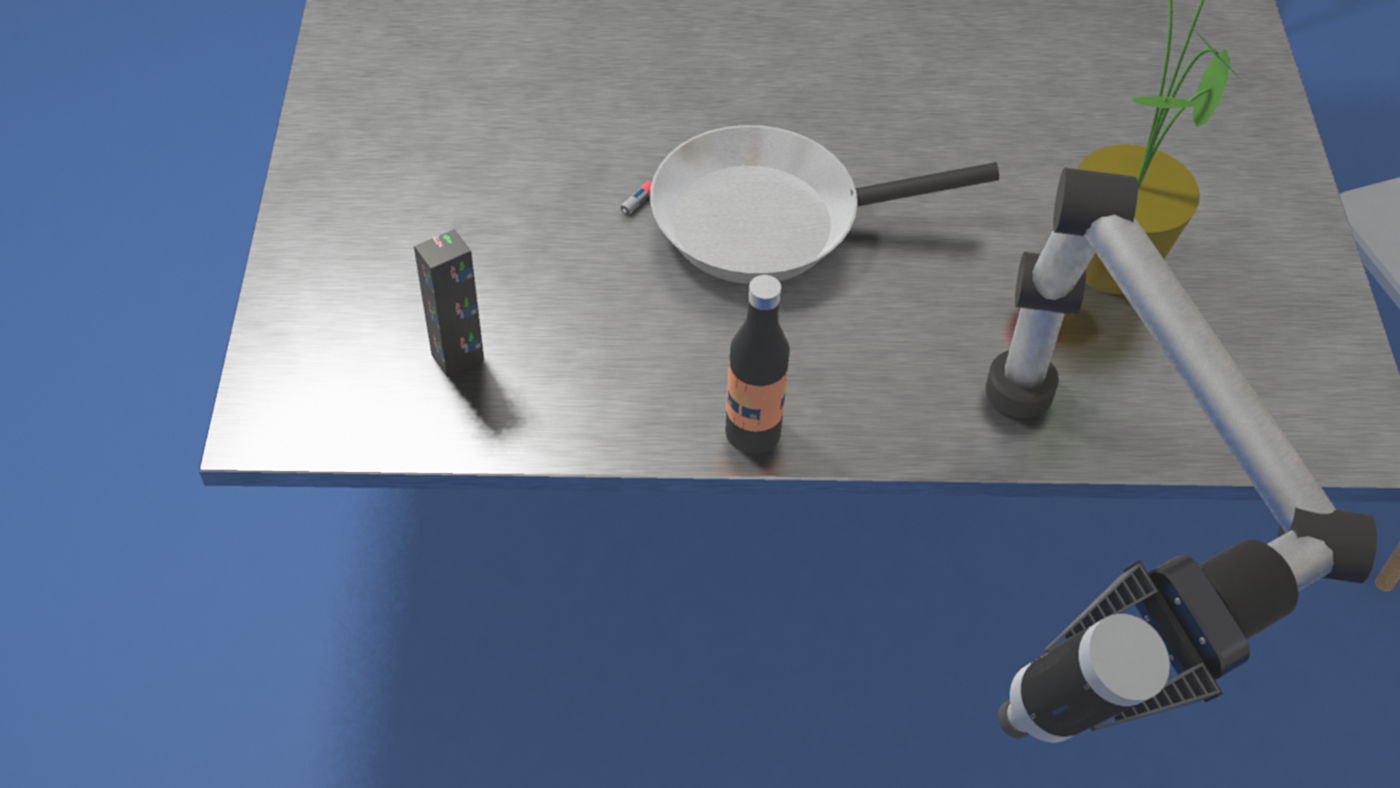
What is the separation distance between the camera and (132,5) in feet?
10.971

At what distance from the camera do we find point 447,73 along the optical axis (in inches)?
83.24

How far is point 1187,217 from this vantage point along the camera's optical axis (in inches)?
71.49

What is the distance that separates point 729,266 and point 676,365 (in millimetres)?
156

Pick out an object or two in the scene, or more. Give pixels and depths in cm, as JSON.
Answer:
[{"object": "box", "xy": [450, 302], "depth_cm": 172.6}, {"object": "bottle", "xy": [758, 372], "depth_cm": 165.0}]

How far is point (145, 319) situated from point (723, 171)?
128.5 centimetres

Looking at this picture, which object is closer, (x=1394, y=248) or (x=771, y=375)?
(x=771, y=375)

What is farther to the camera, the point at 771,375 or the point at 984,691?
the point at 984,691

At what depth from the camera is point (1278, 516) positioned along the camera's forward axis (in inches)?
53.11

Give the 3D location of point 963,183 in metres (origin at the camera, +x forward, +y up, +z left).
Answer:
(1.932, 0.244, -0.306)

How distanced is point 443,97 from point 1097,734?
4.207 ft

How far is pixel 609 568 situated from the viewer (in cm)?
255.5

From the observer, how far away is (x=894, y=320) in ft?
6.160

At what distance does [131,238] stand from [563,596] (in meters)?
1.080

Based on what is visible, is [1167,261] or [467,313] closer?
[467,313]

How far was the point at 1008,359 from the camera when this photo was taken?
177.1 centimetres

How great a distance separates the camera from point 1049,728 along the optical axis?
3.983 ft

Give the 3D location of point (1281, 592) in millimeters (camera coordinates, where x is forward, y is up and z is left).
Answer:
(1275, -152, -445)
